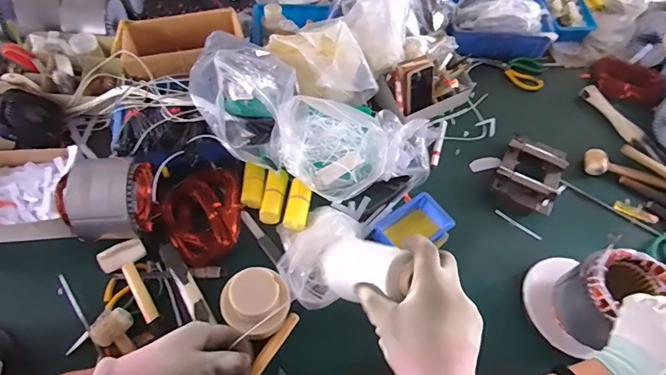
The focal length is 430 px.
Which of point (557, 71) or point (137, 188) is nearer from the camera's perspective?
point (137, 188)

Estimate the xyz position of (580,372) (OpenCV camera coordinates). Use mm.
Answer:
(378, 282, 652)

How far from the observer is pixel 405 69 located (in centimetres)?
98.1

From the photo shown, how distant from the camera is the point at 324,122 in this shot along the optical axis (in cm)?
96.4

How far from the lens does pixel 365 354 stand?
2.539 ft

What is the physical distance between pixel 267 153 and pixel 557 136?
2.468 feet

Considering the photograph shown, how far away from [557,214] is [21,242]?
3.847ft

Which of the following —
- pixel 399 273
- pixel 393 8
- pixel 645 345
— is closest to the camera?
pixel 399 273

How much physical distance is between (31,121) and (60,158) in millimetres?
151

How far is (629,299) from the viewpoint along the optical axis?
670mm

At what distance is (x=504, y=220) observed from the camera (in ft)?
3.17

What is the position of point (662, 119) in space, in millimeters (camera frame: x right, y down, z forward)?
(854, -176, 1106)

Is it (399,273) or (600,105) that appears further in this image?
(600,105)

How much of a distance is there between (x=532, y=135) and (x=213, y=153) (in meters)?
0.80

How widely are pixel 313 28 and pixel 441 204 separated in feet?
1.58

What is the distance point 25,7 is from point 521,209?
1.29m

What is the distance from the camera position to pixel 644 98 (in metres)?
1.23

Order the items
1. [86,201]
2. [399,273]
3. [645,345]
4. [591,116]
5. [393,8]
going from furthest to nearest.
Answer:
[591,116] > [393,8] > [86,201] > [645,345] > [399,273]

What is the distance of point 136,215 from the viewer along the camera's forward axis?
31.28 inches

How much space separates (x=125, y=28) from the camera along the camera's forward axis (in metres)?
1.00

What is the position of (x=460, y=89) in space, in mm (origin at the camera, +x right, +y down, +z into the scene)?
(324, -250, 1084)

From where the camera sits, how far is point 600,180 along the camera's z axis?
103.4 cm

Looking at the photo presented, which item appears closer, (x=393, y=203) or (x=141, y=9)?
(x=393, y=203)
